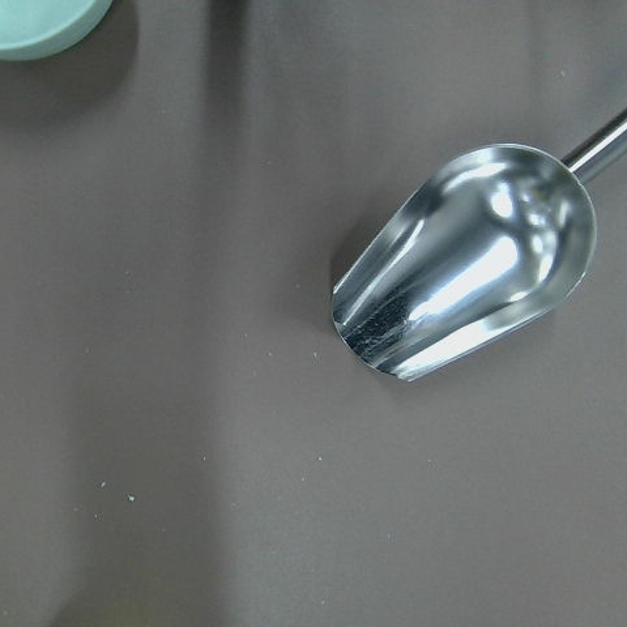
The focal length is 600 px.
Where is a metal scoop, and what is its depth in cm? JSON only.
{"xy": [461, 261], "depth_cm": 33.6}
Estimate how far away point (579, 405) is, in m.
0.355
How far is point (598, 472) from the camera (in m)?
0.353
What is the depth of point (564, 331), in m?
0.356
